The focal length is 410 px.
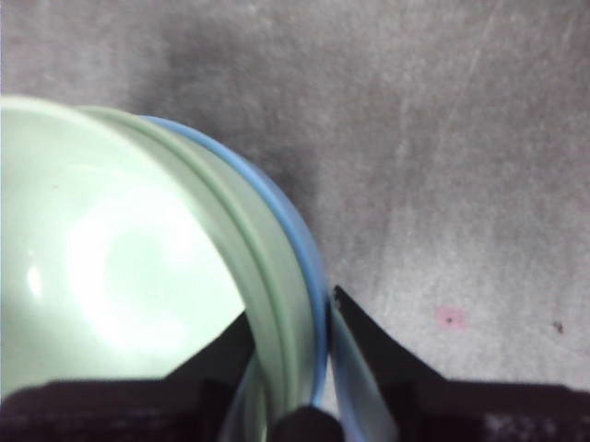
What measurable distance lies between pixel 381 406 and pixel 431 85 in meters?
0.125

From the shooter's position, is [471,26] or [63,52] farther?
[63,52]

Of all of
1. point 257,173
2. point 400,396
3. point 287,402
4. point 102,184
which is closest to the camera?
point 400,396

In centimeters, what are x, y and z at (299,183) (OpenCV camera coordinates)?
(-0.1, -1.5, 17.6)

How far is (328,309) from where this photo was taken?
11.8 cm

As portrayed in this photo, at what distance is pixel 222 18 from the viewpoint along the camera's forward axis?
0.593 feet

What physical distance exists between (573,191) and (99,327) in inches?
7.18

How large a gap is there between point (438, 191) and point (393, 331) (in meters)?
0.059

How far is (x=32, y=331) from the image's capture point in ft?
0.517

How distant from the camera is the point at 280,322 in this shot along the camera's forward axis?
0.325 ft

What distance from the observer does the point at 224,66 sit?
182mm

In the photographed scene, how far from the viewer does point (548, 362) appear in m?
0.153

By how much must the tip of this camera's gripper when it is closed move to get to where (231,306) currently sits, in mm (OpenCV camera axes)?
(-26, 6, 18)

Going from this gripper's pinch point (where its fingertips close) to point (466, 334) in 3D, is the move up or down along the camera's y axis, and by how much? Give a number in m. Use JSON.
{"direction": "down", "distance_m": 0.019}

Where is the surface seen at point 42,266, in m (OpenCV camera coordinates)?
(-0.098, 0.018, 0.158)

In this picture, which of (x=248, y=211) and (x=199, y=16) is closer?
(x=248, y=211)

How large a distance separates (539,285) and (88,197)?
0.546 feet

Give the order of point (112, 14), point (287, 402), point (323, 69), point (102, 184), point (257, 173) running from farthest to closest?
1. point (112, 14)
2. point (323, 69)
3. point (102, 184)
4. point (257, 173)
5. point (287, 402)

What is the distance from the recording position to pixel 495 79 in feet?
0.495

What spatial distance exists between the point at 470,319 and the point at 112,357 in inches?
5.46

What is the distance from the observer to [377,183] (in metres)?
0.167

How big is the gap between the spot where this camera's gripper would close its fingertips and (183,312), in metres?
0.051

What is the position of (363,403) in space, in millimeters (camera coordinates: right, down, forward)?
(12, 36, 82)

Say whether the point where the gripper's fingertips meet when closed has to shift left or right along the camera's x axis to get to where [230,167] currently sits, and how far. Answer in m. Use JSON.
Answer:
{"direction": "left", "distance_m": 0.021}

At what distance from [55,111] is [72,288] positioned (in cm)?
8.1

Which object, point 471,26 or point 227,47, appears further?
point 227,47

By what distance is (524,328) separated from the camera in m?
0.155
